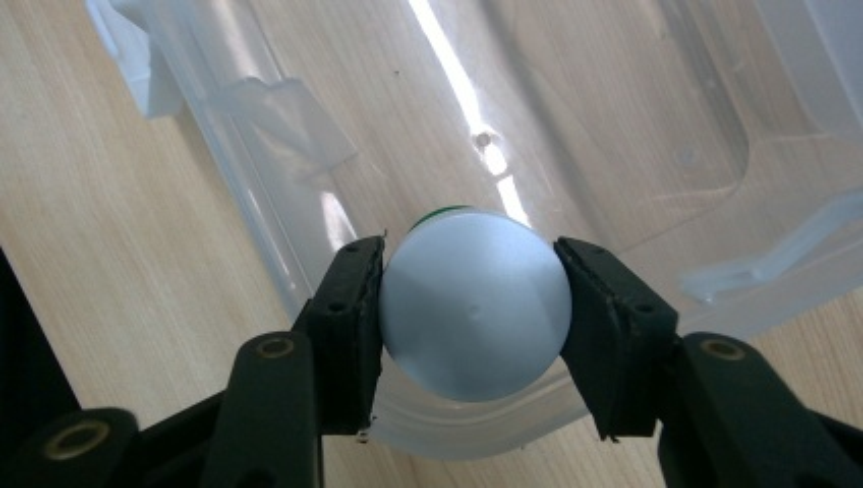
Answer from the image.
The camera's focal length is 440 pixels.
Prompt: Set the gripper width for the white cap @ (475, 289): how wide is it?
A) 1 centimeter
B) 7 centimeters
C) 4 centimeters
D) 2 centimeters
Response: C) 4 centimeters

